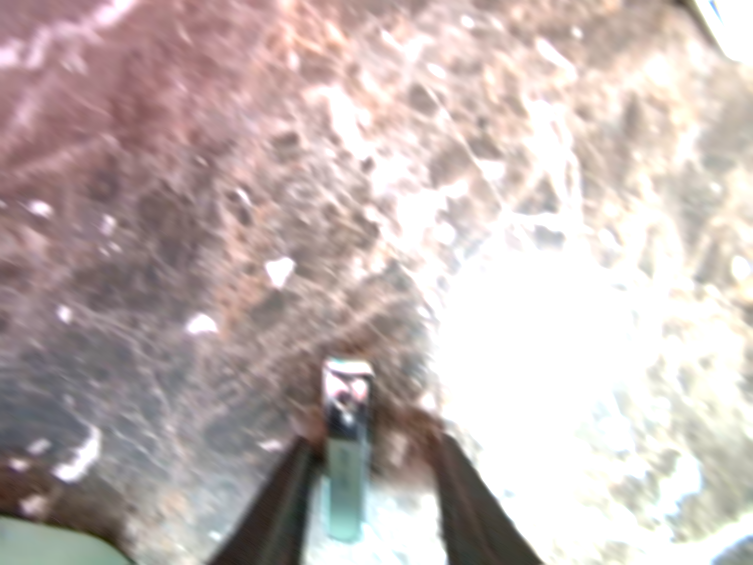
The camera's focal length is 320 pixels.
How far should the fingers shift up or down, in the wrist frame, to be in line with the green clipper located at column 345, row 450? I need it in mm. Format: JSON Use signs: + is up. {"up_mm": 7}
